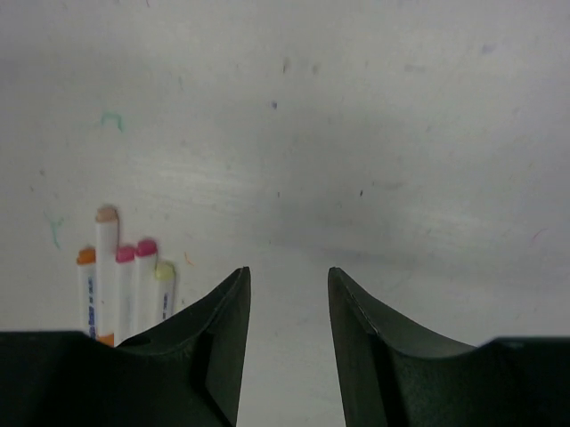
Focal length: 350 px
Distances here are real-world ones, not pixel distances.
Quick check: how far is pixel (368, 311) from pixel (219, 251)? Roughly 0.138 m.
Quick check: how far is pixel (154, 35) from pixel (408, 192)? Roughly 0.159 m.
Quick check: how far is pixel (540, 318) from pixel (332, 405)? Roughly 0.139 m.
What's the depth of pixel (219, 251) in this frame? Roughly 0.217 m.
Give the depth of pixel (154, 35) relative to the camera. Roughly 0.184 m.
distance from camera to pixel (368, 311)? Roughly 0.096 m.
